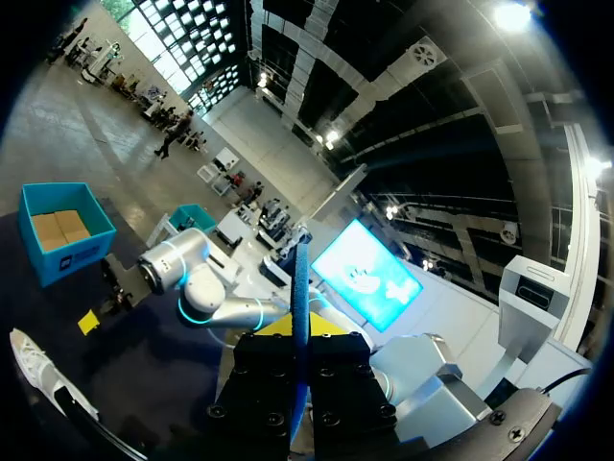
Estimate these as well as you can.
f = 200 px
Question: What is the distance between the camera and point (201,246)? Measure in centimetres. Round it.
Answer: I'd say 46 centimetres.

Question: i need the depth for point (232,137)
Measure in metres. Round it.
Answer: 7.98 metres.

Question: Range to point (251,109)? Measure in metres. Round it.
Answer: Roughly 8.03 metres.

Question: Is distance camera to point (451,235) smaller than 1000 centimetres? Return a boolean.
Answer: true

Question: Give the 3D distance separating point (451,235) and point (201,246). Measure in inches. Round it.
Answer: Close to 320 inches.

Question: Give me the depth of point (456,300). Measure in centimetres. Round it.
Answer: Roughly 188 centimetres.

